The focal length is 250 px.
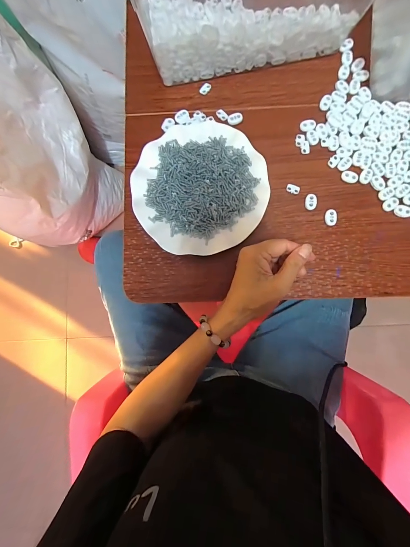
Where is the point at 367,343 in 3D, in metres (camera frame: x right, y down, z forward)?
(0.613, 0.262, 0.943)

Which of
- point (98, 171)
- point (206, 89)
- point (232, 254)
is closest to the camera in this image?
point (232, 254)

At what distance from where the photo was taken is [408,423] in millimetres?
351

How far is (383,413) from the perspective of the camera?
13.96 inches

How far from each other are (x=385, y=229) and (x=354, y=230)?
41mm

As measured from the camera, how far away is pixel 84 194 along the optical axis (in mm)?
665

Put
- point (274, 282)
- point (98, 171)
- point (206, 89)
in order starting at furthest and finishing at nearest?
1. point (98, 171)
2. point (206, 89)
3. point (274, 282)

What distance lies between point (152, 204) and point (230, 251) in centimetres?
12.6

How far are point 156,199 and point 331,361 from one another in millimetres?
396

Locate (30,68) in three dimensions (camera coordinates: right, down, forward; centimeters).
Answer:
(-35.9, -42.0, 50.2)

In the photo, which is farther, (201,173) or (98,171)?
(98,171)

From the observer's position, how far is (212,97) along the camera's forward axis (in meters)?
0.379

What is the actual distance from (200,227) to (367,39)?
1.254 feet

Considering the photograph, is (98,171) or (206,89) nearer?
(206,89)

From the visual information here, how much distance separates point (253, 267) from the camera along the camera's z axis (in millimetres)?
290

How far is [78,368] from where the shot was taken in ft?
2.906

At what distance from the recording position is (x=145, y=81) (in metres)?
0.385

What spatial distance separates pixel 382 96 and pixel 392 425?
472mm

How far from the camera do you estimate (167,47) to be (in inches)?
12.57

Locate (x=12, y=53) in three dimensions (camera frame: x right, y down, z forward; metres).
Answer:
(-0.371, -0.423, 0.471)

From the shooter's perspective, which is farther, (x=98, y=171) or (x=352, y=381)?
(x=98, y=171)

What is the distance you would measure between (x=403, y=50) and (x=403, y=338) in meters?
0.831

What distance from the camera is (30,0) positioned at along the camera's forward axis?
0.408 m
